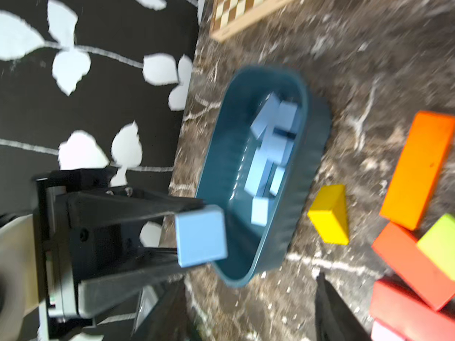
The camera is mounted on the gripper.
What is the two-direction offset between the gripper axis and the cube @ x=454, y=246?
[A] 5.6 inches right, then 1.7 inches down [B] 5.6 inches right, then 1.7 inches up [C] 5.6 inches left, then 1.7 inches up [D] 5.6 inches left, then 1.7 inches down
A
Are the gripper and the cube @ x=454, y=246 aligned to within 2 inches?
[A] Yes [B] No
B
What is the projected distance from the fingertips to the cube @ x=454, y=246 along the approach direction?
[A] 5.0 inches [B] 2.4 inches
B
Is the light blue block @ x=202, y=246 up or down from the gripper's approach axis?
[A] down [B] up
A
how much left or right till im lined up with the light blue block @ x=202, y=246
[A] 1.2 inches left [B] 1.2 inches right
A
